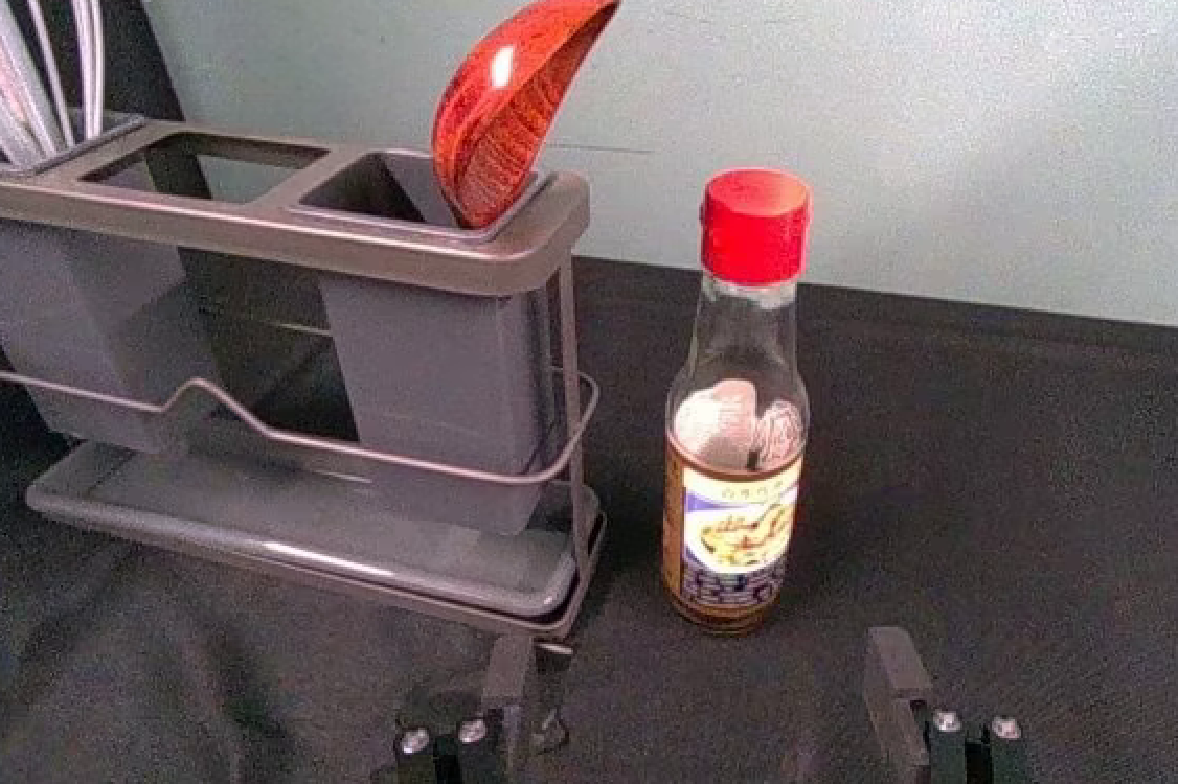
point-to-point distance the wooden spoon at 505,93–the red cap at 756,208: 74 millimetres
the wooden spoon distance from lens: 171 millimetres
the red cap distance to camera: 214 millimetres
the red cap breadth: 27 millimetres
